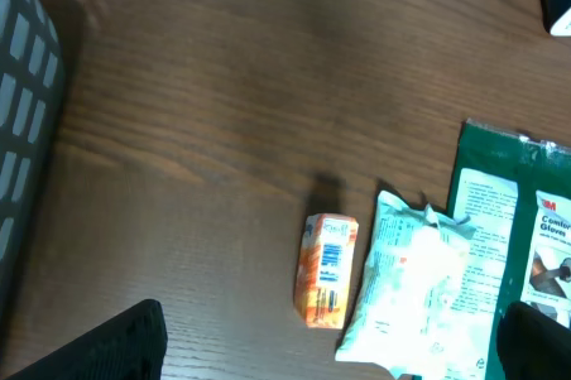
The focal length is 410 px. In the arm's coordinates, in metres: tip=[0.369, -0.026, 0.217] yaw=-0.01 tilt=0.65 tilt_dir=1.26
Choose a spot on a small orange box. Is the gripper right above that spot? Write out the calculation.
Small orange box: at (330, 234)
Going straight down, the gripper lands at: (261, 270)
Error right in the picture ~ 0.041 m
Error up in the picture ~ 0.026 m
Picture right, in the arm's axes = (cos(yaw), sin(yaw)) = (cos(-0.01), sin(-0.01)) = (1.000, -0.010)
Picture up, in the arm's axes = (-sin(yaw), cos(yaw)) = (0.010, 1.000)
Move = error right * picture right + error up * picture up = 0.041 * (1.000, -0.010) + 0.026 * (0.010, 1.000) = (0.041, 0.026) m
Goal = tip + move = (0.369, -0.026) + (0.041, 0.026) = (0.410, 0.000) m
Length of the move = sqrt(0.041**2 + 0.026**2) = 0.049 m
Lined up (within 0.02 m)? 0.049 >= 0.02, so no
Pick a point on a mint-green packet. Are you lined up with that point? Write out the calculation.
Mint-green packet: at (529, 184)
Going straight down, the gripper lands at: (261, 270)
Error right in the picture ~ 0.226 m
Error up in the picture ~ 0.073 m
Picture right, in the arm's axes = (cos(yaw), sin(yaw)) = (cos(-0.01), sin(-0.01)) = (1.000, -0.010)
Picture up, in the arm's axes = (-sin(yaw), cos(yaw)) = (0.010, 1.000)
Move = error right * picture right + error up * picture up = 0.226 * (1.000, -0.010) + 0.073 * (0.010, 1.000) = (0.227, 0.071) m
Goal = tip + move = (0.369, -0.026) + (0.227, 0.071) = (0.596, 0.045) m
Length of the move = sqrt(0.227**2 + 0.071**2) = 0.238 m
Lined up (within 0.02 m)? 0.238 >= 0.02, so no
